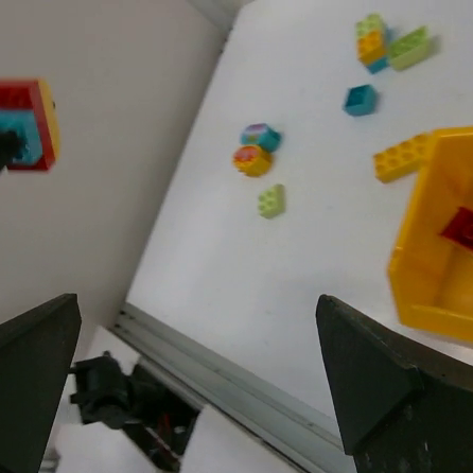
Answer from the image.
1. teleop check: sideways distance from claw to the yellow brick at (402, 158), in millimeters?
Roughly 214 millimeters right for the yellow brick at (402, 158).
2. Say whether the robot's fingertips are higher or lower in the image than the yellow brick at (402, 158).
The robot's fingertips are lower in the image.
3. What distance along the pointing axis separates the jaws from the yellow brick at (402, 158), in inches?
11.6 inches in the pointing direction.
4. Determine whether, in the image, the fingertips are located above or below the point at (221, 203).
The fingertips appear below the point at (221, 203) in the image.
